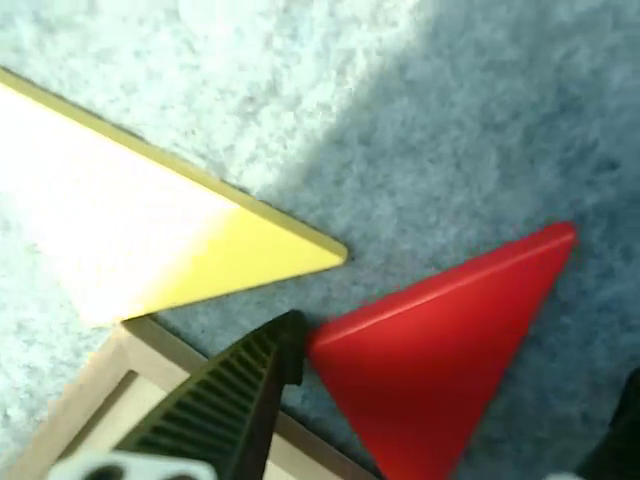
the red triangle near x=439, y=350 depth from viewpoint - 10.6 cm.
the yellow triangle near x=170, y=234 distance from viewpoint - 10.4 cm.
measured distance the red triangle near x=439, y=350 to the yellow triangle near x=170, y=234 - 6.8 cm.
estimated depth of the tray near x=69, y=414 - 12.7 cm.
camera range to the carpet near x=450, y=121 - 9.8 cm.
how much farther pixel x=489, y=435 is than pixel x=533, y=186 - 2.7 cm.
